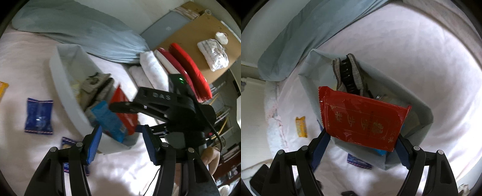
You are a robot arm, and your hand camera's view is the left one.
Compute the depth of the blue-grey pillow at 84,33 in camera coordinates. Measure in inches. Approximately 14.3 inches.
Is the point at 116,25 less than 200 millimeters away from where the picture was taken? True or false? False
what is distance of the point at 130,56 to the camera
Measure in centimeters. Around 57.1 centimeters.
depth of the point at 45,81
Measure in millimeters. Around 214 millimeters.
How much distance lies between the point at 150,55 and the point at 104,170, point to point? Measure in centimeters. That's roughly 63.1 centimeters.
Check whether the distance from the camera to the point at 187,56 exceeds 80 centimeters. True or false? False
